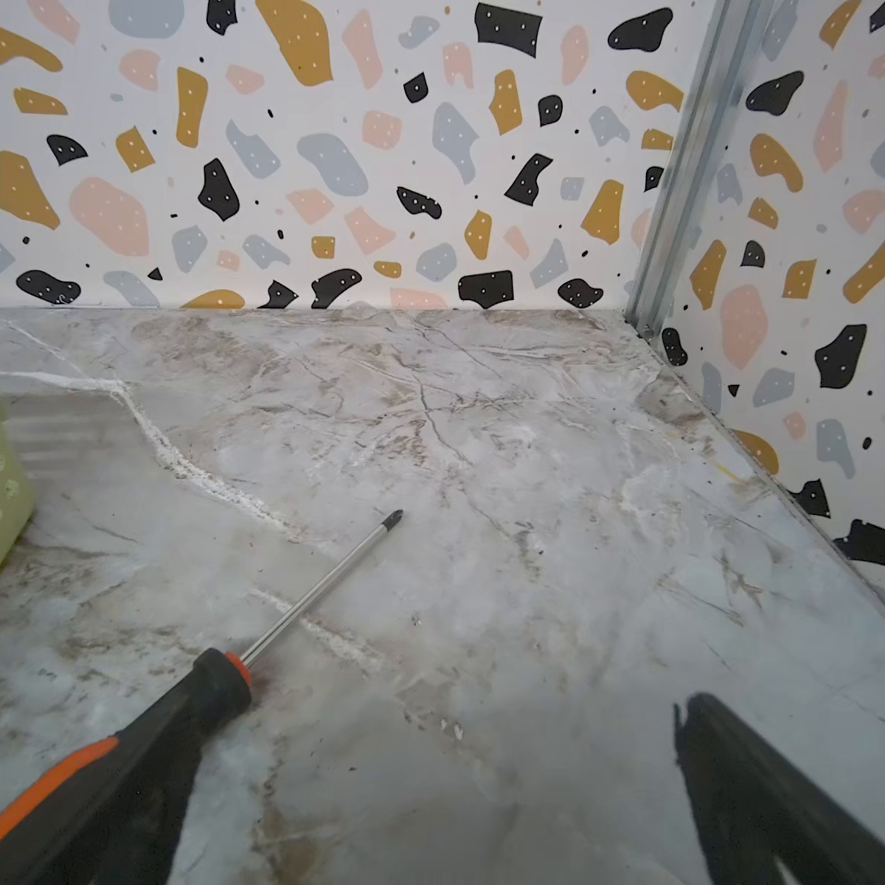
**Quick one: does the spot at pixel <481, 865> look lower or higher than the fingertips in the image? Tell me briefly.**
In the image, the spot at pixel <481, 865> appears lower than the fingertips.

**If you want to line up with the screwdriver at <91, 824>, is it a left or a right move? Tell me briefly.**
Pretty sure it's left.

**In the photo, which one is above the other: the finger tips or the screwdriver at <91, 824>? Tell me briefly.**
The finger tips appear above the screwdriver at <91, 824> in the photo.

